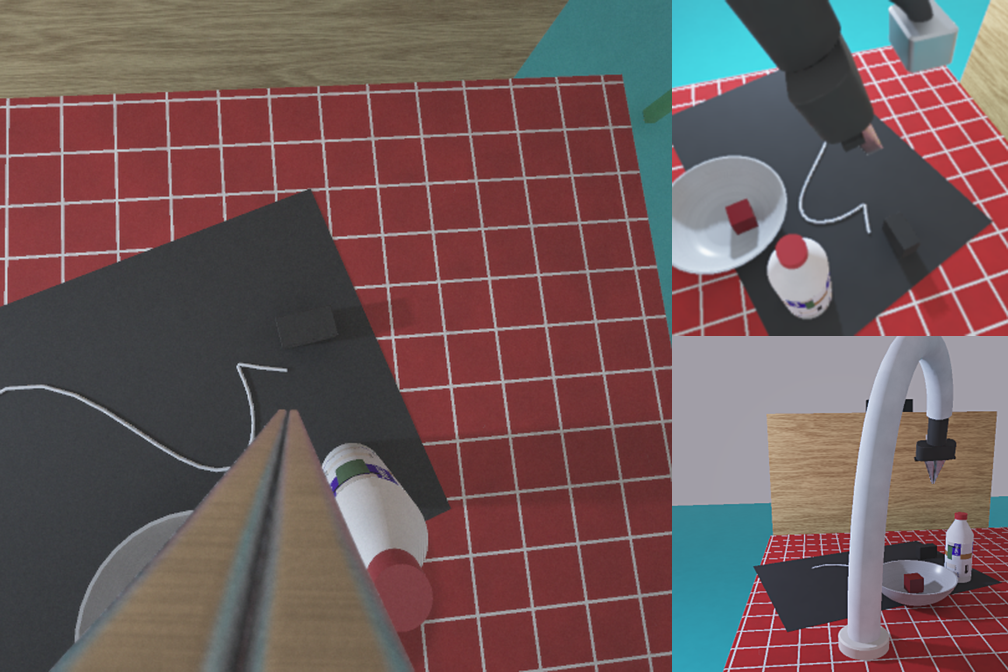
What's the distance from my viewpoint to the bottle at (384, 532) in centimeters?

17.8

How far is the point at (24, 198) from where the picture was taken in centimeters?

31.3

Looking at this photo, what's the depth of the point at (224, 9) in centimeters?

41.4

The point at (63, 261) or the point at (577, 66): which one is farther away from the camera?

point at (577, 66)

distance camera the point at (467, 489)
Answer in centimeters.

32.6

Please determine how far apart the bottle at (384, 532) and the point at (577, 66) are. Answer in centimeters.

185.0

